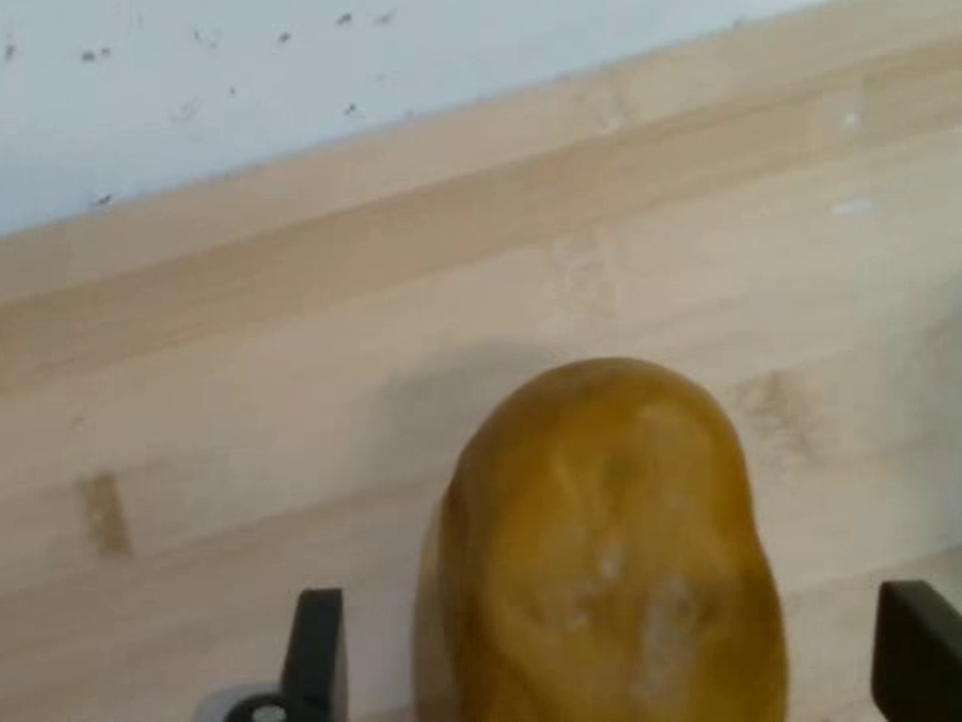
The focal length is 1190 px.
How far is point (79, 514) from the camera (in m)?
0.27
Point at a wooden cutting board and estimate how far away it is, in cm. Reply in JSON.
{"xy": [63, 455], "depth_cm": 27.9}
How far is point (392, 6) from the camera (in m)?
0.35
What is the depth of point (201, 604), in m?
0.26
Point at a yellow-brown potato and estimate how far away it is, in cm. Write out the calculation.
Position in the image: (610, 602)
Edges: (443, 616), (768, 568)
Size in the image = √((768 − 443)² + (616 − 568)²) = 329 px
True size ≈ 5.9 cm
Distance from the camera = focal length × true size / size in the image = 1190 × 5.9 / 329 = 21.3 cm
